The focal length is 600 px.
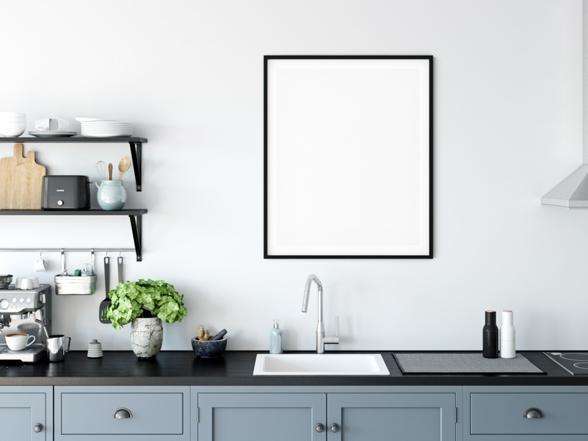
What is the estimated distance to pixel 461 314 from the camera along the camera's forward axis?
2.86 metres

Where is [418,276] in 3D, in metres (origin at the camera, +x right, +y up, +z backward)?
(0.59, -0.26, -2.85)

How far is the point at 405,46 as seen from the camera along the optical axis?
280 centimetres

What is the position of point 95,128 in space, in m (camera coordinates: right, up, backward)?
(-0.87, 0.40, -2.65)

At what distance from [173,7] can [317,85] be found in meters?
0.76

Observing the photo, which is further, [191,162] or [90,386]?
[191,162]

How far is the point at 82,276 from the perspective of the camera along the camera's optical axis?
2.79 meters

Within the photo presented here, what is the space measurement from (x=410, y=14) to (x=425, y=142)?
1.96ft

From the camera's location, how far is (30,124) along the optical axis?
2834mm

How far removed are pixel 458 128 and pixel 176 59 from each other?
1.36m

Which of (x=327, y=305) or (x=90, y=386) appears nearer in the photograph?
(x=90, y=386)

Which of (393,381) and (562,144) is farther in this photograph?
(562,144)

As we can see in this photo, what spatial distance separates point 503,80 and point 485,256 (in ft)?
2.73

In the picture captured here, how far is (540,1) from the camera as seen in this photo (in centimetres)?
279

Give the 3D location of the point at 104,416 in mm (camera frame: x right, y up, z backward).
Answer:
(-751, -779, -2385)

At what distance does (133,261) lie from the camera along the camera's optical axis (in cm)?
286

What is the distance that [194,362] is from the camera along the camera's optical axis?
2648mm

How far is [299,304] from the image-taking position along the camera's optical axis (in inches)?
113

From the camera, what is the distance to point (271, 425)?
2.39 m

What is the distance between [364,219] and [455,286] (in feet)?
1.77

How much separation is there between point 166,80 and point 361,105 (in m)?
0.93
